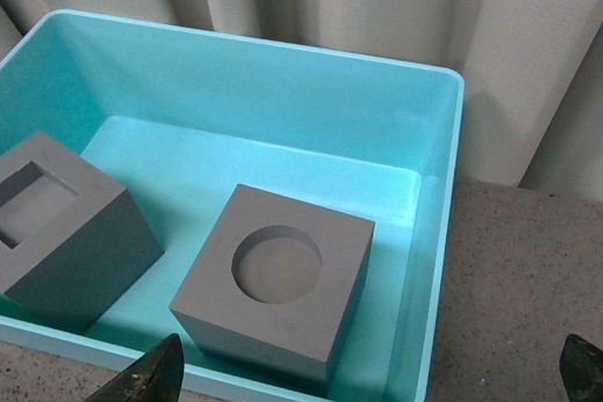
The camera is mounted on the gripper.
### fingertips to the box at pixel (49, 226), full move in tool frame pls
Left: 17.2 centimeters, then down: 5.7 centimeters, then forward: 16.3 centimeters

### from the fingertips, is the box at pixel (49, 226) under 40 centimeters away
Yes

